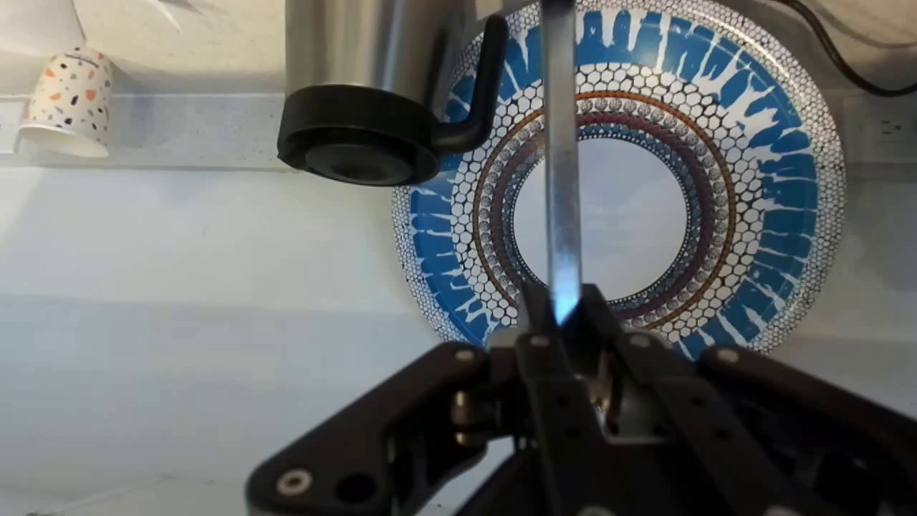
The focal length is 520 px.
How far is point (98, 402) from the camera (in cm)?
67.2
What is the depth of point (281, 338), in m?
0.649
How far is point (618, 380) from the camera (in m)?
0.123
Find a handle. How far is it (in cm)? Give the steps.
Location: (460, 137)
Edge pixels: (451, 152), (508, 36)
Apparent size = sqrt((508 - 451)**2 + (152 - 36)**2) = 129 px
Physical size ~ 11.0 cm
Distance = focal length * physical size / apparent size = 520 * 11.0 / 129 = 44.3 cm
